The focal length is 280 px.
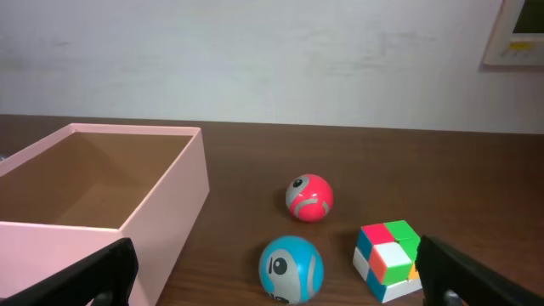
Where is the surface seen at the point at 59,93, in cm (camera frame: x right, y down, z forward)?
(-51.0, -14.1, 66.5)

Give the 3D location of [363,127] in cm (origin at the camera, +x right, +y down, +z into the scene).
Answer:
(21.2, -5.6, 62.4)

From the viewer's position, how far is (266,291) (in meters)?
0.247

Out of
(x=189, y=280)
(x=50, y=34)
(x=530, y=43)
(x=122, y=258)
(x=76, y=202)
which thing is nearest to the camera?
(x=122, y=258)

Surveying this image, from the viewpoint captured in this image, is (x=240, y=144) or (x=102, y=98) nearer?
(x=240, y=144)

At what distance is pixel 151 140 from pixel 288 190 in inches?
7.81

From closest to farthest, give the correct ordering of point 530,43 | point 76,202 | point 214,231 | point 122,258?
point 122,258 → point 214,231 → point 76,202 → point 530,43

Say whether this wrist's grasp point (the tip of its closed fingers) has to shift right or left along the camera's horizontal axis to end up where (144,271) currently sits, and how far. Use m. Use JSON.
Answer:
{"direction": "left", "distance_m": 0.106}

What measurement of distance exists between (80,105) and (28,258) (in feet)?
1.839

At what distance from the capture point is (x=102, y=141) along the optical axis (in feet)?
1.260

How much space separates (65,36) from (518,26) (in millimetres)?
889

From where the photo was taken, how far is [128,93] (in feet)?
2.124

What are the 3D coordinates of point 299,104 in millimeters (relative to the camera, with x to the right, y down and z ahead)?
(67, -105, 619)

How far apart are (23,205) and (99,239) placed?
19.1 cm

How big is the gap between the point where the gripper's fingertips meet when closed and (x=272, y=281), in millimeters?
159

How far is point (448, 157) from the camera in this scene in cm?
49.9

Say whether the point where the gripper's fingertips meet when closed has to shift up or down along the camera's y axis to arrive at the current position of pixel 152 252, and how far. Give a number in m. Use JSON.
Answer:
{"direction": "down", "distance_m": 0.055}

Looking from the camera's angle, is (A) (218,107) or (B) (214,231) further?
(A) (218,107)

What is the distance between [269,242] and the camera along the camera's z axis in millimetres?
326

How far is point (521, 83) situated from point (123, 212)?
749 mm

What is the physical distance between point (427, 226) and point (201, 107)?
1.663ft

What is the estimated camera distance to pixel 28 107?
692 millimetres

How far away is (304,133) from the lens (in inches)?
23.41

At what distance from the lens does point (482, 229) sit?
0.341m

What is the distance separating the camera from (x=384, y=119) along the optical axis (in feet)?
2.010

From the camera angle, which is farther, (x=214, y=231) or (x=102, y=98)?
(x=102, y=98)

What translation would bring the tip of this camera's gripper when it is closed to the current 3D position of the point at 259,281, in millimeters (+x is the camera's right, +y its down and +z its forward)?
(-10, 97, 185)
